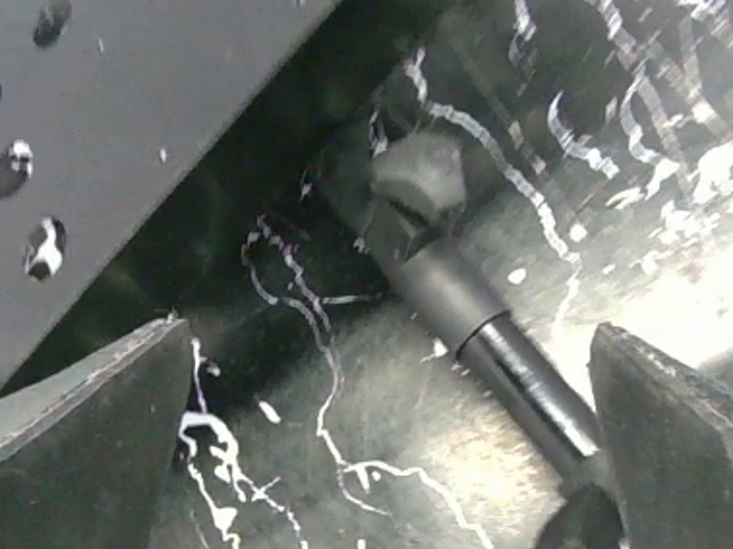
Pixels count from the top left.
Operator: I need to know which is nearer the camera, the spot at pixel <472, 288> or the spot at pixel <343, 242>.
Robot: The spot at pixel <472, 288>.
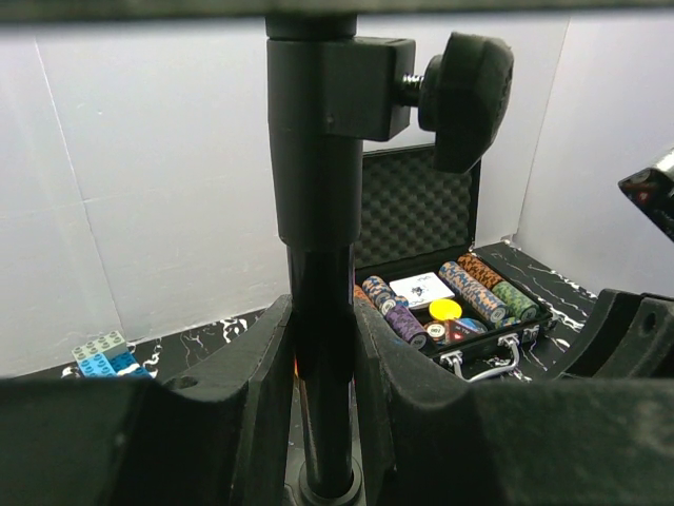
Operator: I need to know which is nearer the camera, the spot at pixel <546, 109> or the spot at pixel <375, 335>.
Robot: The spot at pixel <375, 335>.
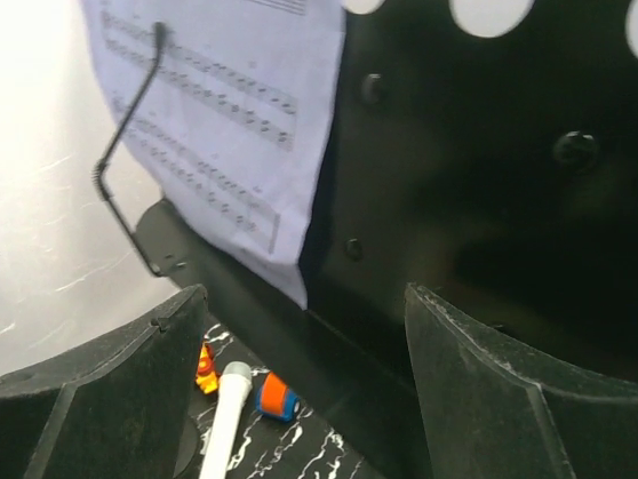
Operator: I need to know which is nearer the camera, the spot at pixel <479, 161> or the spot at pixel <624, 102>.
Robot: The spot at pixel <624, 102>.
